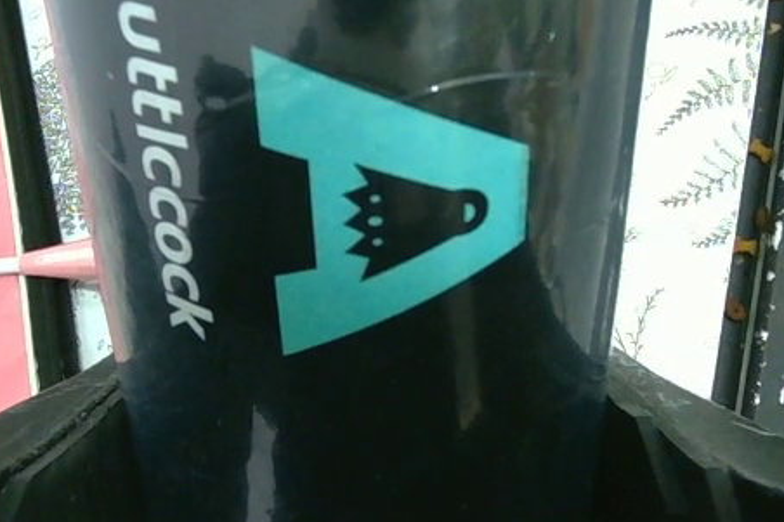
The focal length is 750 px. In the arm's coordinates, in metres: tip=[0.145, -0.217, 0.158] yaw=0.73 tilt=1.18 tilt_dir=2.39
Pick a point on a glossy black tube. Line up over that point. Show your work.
Glossy black tube: at (382, 391)
Going straight down, the gripper lands at: (379, 336)
Offset right in the image ≈ 0.018 m
Offset up in the image ≈ -0.019 m
Image right, in the arm's axes = (cos(yaw), sin(yaw)) = (cos(0.73), sin(0.73)) = (0.745, 0.667)
Image up, in the arm's axes = (-sin(yaw), cos(yaw)) = (-0.667, 0.745)
Move = offset right × image right + offset up × image up = 0.018 × (0.745, 0.667) + (-0.019) × (-0.667, 0.745) = (0.026, -0.002) m
Target = tip + move = (0.145, -0.217) + (0.026, -0.002) = (0.171, -0.219) m
Distance to move = √(0.026² + (-0.002)²) = 0.026 m
Lined up before moving (within 0.02 m)? 0.026 ≥ 0.02, so no
